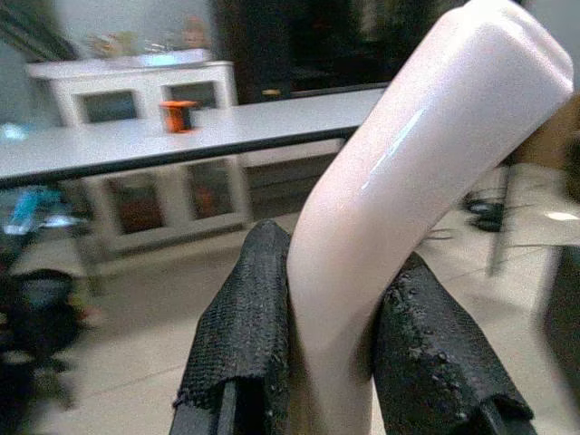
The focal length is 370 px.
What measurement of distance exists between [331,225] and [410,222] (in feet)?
0.046

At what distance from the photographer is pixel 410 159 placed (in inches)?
2.49

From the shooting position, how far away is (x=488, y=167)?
0.213ft

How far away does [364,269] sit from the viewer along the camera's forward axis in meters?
0.066

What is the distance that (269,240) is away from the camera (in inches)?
2.98

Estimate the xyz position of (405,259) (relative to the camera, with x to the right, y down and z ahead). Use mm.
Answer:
(22, 9, 68)

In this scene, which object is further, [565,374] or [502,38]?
[565,374]

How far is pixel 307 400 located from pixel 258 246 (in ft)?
0.106

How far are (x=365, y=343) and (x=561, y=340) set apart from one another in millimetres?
1055

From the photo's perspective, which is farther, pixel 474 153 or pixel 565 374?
pixel 565 374

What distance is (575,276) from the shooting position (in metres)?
0.843

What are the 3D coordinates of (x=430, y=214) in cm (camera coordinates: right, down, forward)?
(2.5, 0.0, 6.6)

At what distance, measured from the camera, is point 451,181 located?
6.4 centimetres

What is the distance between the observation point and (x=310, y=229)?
69 millimetres

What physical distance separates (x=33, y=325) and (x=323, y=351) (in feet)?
3.283

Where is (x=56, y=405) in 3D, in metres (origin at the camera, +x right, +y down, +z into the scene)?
(-0.591, 0.491, 0.943)

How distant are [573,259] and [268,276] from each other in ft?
3.479

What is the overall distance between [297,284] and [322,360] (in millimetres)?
16

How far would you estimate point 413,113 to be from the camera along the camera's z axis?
0.206ft

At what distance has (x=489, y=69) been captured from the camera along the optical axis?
0.059 meters
